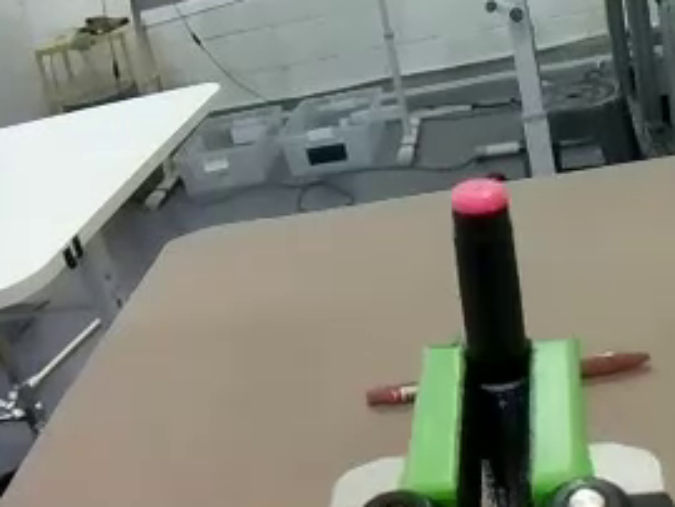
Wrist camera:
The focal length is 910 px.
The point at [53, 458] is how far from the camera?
481 millimetres.
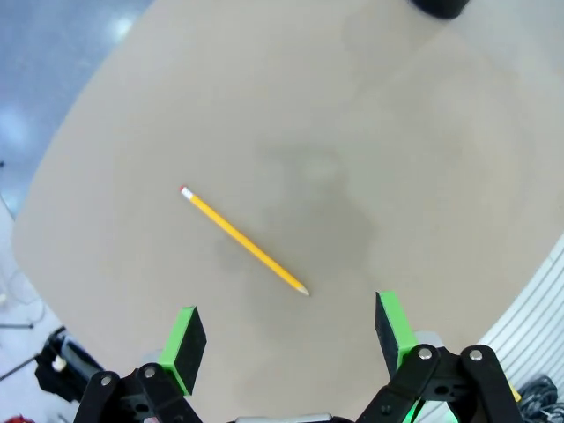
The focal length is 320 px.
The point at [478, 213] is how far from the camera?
317 millimetres.
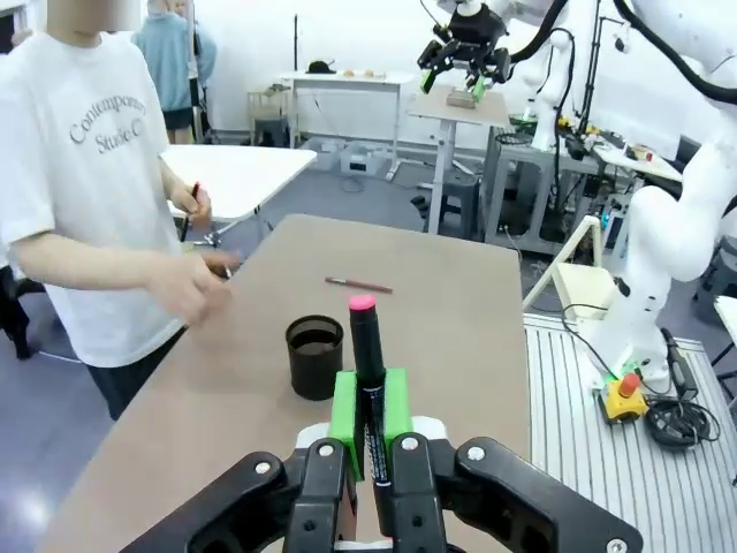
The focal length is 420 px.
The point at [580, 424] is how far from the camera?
732 millimetres.
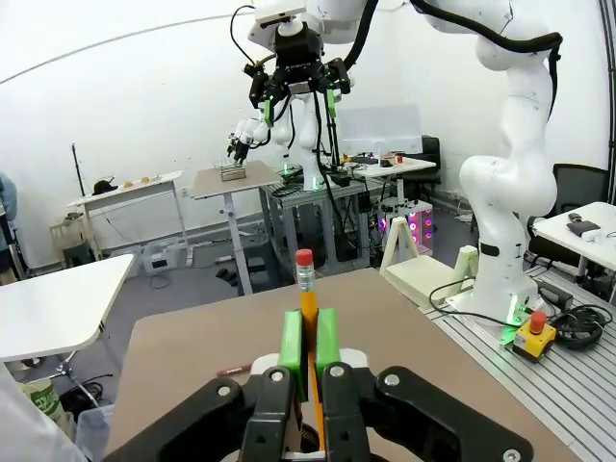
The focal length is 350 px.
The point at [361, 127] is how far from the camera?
2504 millimetres.
